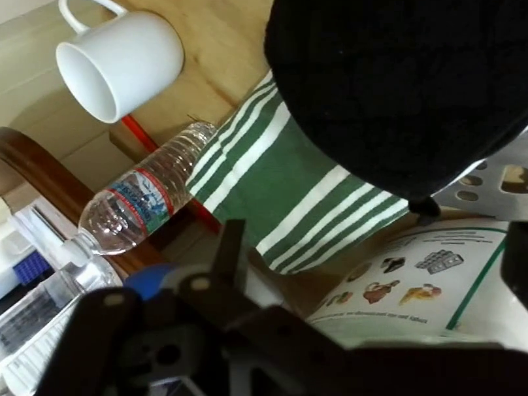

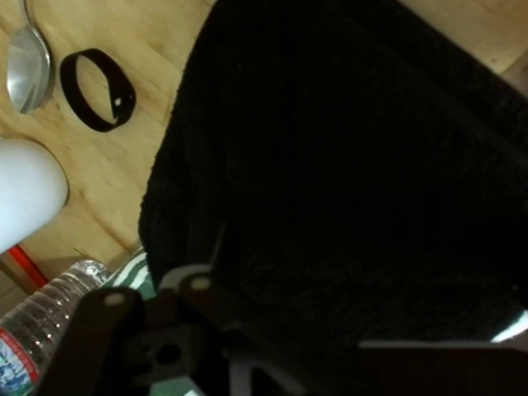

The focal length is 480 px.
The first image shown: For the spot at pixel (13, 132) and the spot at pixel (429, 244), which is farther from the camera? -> the spot at pixel (13, 132)
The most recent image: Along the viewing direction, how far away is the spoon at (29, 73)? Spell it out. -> thirty-four centimetres
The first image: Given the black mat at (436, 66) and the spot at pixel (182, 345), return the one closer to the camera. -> the spot at pixel (182, 345)
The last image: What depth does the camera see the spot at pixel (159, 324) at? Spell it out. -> eleven centimetres
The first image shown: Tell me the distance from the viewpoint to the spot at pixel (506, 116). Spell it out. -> twenty-three centimetres
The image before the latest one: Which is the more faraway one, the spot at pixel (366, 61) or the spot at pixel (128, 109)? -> the spot at pixel (128, 109)
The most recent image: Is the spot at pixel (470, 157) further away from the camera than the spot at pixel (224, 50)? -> no
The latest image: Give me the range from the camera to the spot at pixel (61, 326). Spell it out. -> forty-two centimetres
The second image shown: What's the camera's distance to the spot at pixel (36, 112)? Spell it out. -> thirty-nine centimetres
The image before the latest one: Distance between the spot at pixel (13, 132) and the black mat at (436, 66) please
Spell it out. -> fifty-three centimetres
